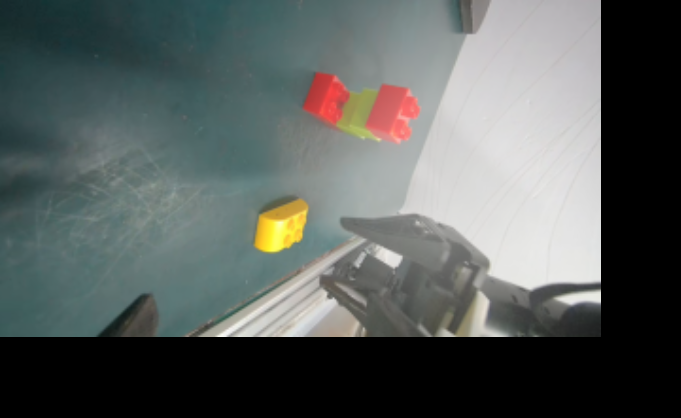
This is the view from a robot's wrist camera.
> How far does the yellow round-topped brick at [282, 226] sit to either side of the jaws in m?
right by 0.016
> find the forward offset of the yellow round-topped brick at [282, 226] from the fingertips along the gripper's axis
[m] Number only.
0.118
